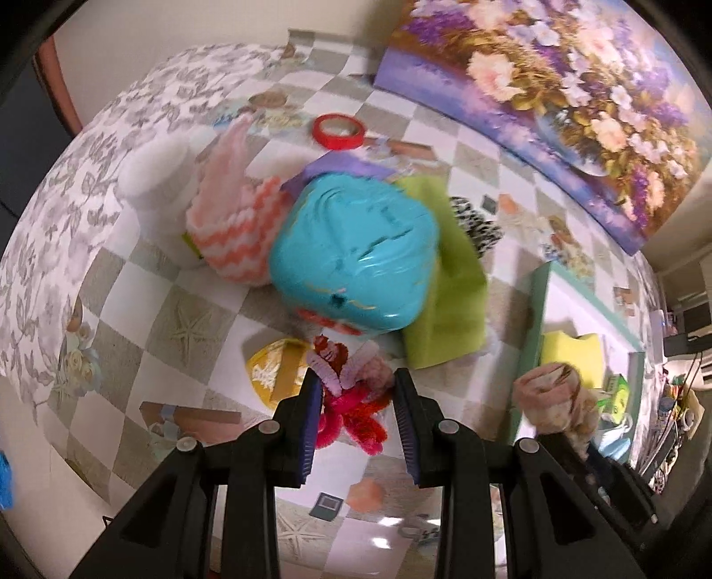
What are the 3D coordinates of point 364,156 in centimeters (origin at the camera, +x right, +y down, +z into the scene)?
(1.0, -15.9, 26.0)

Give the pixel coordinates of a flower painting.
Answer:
(556,98)

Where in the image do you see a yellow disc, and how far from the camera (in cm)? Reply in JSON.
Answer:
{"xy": [272, 370], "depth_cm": 17.4}

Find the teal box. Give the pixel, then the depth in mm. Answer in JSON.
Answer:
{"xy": [356, 254], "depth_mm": 129}

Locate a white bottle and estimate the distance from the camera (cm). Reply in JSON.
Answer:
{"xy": [151, 178], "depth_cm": 10.7}

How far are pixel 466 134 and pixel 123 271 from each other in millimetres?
445

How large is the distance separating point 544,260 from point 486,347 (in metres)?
0.15

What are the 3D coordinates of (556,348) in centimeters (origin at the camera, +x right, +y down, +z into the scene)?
(19.0, 4.0, 20.3)

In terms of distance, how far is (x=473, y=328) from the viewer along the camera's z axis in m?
0.21

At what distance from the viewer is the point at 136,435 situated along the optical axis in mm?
152

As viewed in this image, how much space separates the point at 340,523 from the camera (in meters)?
0.17

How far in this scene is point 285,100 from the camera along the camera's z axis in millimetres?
271

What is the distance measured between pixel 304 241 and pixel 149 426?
19.3 cm

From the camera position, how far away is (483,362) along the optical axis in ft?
0.72

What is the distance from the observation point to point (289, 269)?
125mm

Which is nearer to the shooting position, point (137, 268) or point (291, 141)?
point (137, 268)

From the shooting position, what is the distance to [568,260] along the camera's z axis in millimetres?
279

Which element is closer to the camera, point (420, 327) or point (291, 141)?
point (420, 327)

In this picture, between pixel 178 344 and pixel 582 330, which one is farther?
pixel 582 330

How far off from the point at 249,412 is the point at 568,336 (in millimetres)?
292

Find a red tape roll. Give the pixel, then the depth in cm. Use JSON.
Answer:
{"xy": [339, 130], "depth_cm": 26.2}

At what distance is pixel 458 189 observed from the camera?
27.0 centimetres
